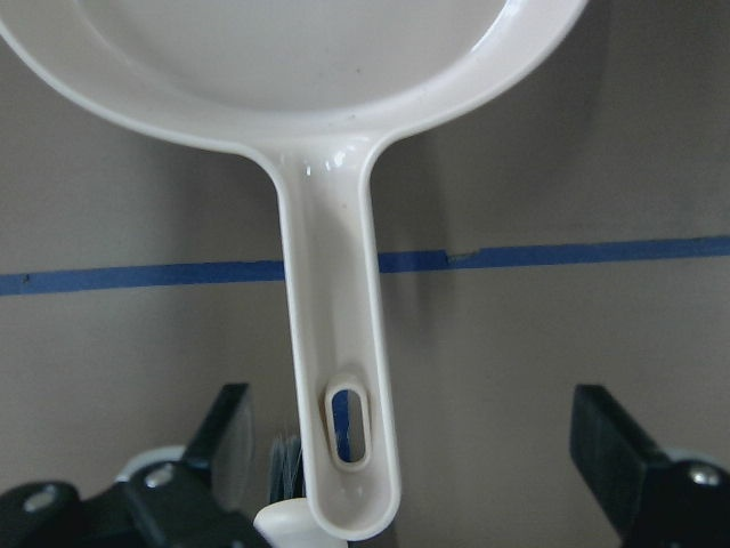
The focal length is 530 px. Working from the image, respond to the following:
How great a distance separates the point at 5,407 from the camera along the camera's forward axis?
24.8 centimetres

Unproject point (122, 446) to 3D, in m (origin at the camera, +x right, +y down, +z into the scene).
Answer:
(-0.120, 0.085, 0.256)

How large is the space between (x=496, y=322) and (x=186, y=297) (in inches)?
5.90

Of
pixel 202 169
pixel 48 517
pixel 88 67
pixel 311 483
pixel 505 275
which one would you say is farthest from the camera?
pixel 505 275

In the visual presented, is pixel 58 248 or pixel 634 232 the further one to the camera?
pixel 634 232

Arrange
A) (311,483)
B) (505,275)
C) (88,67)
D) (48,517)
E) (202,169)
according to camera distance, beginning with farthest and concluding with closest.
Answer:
(505,275)
(202,169)
(88,67)
(311,483)
(48,517)

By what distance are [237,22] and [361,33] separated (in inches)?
2.09

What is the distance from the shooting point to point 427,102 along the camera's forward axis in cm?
22.5

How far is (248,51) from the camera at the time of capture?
0.749ft

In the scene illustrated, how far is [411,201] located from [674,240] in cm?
13.4

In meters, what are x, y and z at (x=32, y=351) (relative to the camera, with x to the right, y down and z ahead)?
(-0.157, 0.036, 0.245)

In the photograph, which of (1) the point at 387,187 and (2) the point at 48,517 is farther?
(1) the point at 387,187

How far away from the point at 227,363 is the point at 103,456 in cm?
7.7

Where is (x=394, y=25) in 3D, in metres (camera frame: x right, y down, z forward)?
(0.011, -0.109, 0.232)

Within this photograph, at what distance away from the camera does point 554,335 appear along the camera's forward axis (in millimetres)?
265

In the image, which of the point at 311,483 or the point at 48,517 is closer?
the point at 48,517

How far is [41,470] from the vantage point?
255mm

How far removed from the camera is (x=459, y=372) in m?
0.26

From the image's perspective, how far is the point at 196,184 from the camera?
0.24 meters

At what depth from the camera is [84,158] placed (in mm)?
232

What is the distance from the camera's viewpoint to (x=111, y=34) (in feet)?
0.73

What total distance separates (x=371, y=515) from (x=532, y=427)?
126mm

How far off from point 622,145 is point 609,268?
0.196 ft
